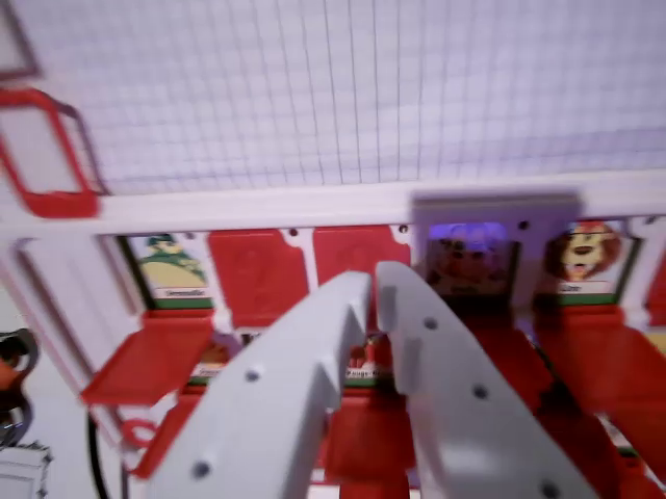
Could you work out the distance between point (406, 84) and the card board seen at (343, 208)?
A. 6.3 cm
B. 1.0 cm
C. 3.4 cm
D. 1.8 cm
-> C
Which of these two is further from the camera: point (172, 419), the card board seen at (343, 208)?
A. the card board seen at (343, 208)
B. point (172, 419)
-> B
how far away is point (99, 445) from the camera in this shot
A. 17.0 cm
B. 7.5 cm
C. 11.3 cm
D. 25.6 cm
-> A
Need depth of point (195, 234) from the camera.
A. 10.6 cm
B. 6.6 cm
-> A
